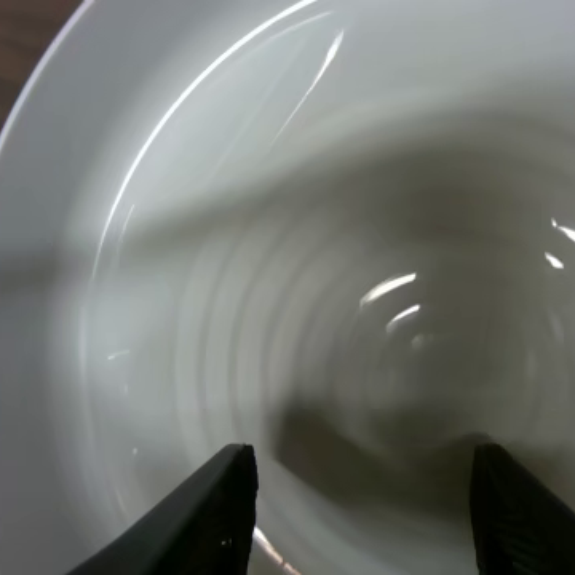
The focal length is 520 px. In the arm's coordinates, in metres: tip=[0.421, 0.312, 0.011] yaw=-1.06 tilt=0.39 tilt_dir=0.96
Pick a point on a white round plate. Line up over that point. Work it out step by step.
White round plate: pixel (379, 229)
Spot straight below the gripper: (364, 449)
Gap right in the image: about 0.002 m
Gap up in the image: about 0.045 m
Image right, in the arm's axes = (cos(yaw), sin(yaw)) = (cos(-1.06), sin(-1.06)) = (0.489, -0.872)
Image up, in the arm's axes = (-sin(yaw), cos(yaw)) = (0.872, 0.489)
Move = gap right * image right + gap up * image up = 0.002 * (0.489, -0.872) + 0.045 * (0.872, 0.489) = (0.040, 0.020) m
Target = tip + move = (0.421, 0.312) + (0.040, 0.020) = (0.461, 0.332) m
Distance to move = sqrt(0.040^2 + 0.020^2) = 0.045 m
Lined up already (within 0.02 m)? 0.045 >= 0.02, so no
